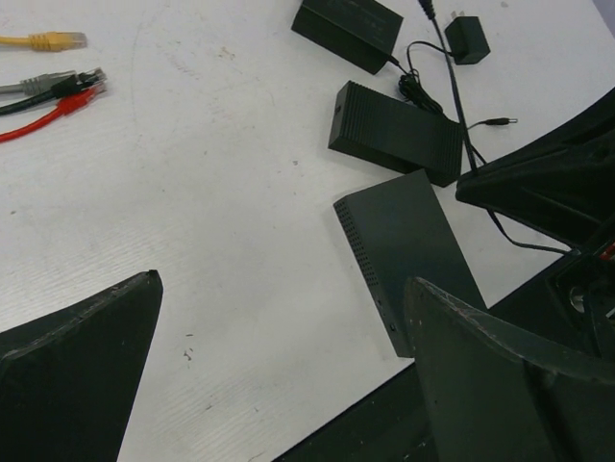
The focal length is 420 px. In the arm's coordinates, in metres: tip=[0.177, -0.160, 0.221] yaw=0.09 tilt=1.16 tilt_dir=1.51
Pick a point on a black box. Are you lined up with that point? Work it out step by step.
Black box: pixel (403, 243)
Going straight down, the gripper lands at: (205, 315)
Gap right in the image ≈ 0.175 m
Gap up in the image ≈ 0.072 m
Image right, in the arm's axes = (cos(yaw), sin(yaw)) = (cos(0.09), sin(0.09)) = (0.996, 0.090)
Image up, in the arm's axes = (-sin(yaw), cos(yaw)) = (-0.090, 0.996)
Move = gap right × image right + gap up × image up = 0.175 × (0.996, 0.090) + 0.072 × (-0.090, 0.996) = (0.168, 0.087) m
Target = tip + move = (0.177, -0.160) + (0.168, 0.087) = (0.345, -0.073) m
Distance to move = √(0.168² + 0.087²) = 0.189 m
Lined up (within 0.02 m)? 0.189 ≥ 0.02, so no
